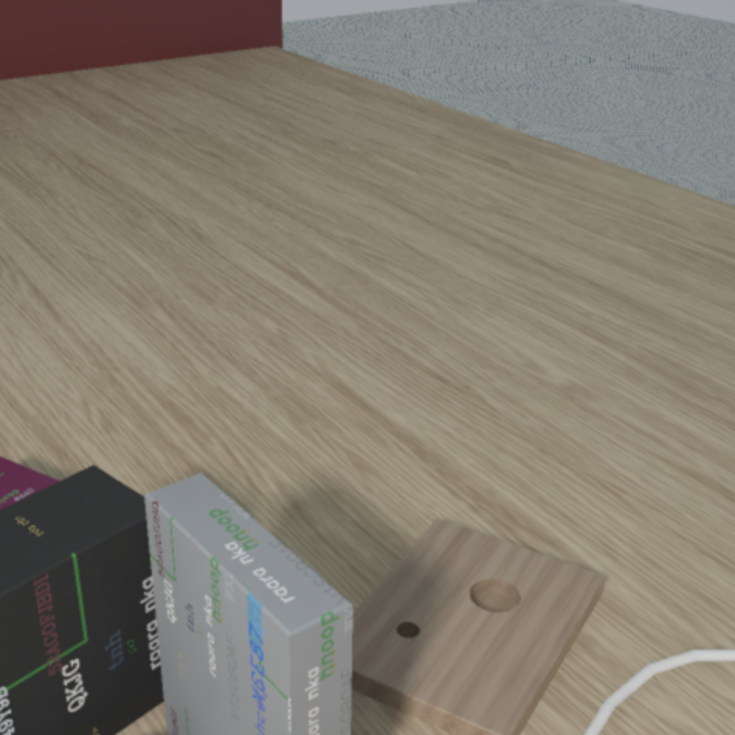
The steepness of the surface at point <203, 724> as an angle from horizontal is 90°.
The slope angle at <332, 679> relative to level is 90°.
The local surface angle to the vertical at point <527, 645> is 90°.
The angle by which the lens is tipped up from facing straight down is 62°.
